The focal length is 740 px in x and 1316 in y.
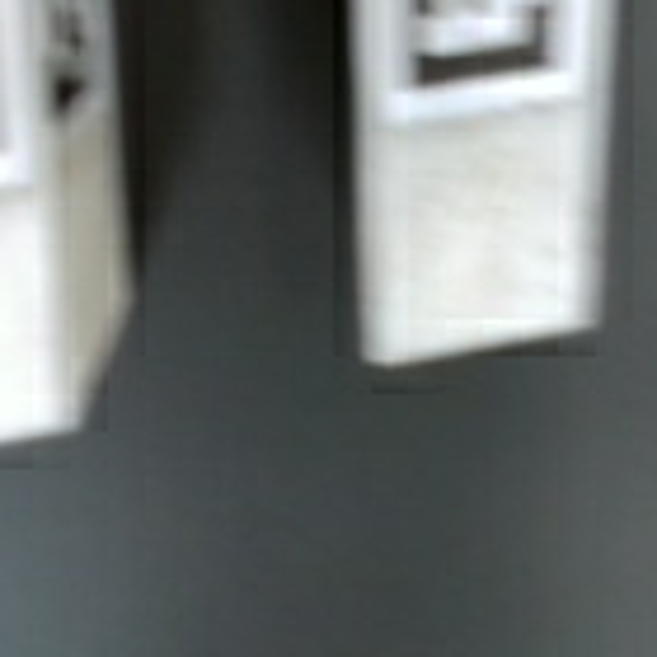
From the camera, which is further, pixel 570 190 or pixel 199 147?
pixel 199 147

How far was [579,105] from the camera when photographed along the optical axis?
0.093m

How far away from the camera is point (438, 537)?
140 millimetres

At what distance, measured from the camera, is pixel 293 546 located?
13.9cm

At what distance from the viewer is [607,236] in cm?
12.8

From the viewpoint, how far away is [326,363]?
0.131 m

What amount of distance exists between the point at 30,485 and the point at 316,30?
0.067 meters

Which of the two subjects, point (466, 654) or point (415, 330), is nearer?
point (415, 330)

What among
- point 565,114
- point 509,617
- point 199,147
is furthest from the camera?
point 509,617

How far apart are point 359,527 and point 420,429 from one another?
0.016 metres

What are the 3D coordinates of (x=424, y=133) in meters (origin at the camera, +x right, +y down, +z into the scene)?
(0.012, -0.014, 0.094)

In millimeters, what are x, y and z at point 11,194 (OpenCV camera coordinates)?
(-37, -9, 94)

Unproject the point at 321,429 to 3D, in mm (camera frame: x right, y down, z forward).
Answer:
(-1, 10, 134)

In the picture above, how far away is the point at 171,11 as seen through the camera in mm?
120

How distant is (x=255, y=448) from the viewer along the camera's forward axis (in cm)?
13.4

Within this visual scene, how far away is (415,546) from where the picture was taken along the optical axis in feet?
0.460

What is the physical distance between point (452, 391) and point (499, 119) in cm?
4.5

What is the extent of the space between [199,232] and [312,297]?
19mm

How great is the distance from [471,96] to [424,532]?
0.198 ft

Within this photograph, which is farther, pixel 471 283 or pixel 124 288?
pixel 124 288

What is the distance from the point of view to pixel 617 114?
4.85 inches

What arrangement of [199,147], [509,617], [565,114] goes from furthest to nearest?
[509,617]
[199,147]
[565,114]
